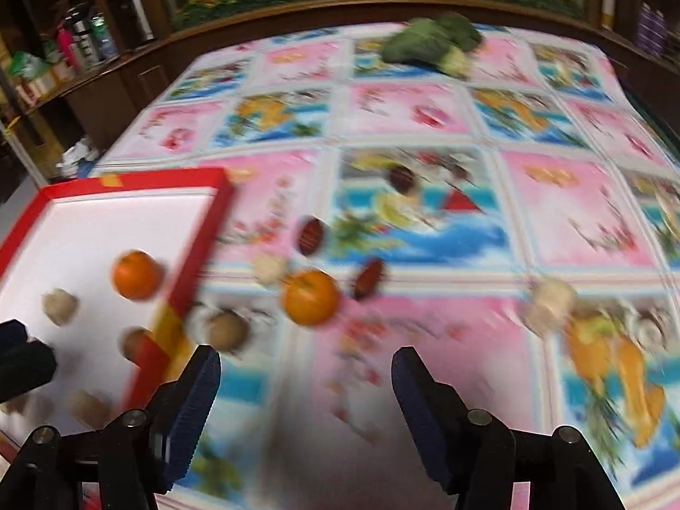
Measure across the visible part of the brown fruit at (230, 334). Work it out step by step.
Actual size ≈ 2.6 cm
Opposite edges: (207, 319), (245, 344)
Size in the image = √((245 - 207)² + (344 - 319)²) = 45 px
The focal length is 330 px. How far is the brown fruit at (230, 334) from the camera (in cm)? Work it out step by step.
Distance from the camera = focal length × actual size / size in the image = 330 × 2.6 / 45 = 19.1 cm
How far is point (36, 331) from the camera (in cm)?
21.6
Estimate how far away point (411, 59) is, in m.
0.407
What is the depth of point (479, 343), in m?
0.163
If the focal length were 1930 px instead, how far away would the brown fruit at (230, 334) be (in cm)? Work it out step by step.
Distance from the camera = focal length × actual size / size in the image = 1930 × 2.6 / 45 = 111.5 cm
